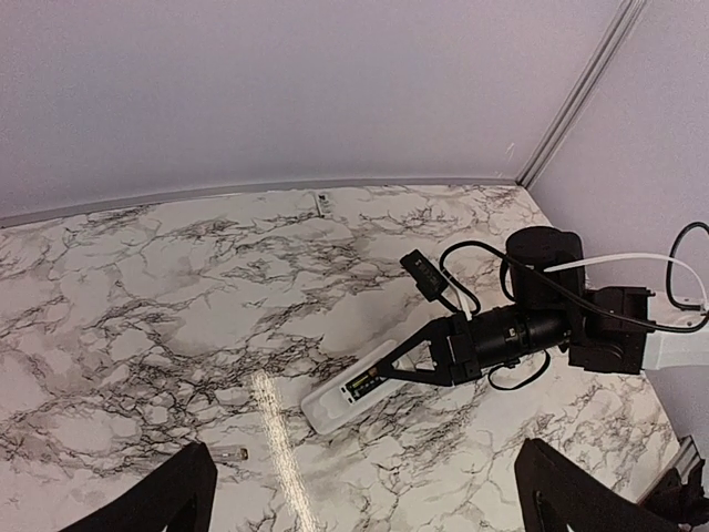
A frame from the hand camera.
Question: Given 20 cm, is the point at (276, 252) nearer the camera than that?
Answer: No.

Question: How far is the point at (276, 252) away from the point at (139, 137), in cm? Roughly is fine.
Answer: 28 cm.

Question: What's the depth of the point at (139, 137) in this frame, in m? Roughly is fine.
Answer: 0.47 m.

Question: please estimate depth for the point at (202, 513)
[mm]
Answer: 82 mm.

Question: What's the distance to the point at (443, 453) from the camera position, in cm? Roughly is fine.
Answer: 42 cm.

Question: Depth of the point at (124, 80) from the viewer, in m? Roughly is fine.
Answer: 0.39 m.

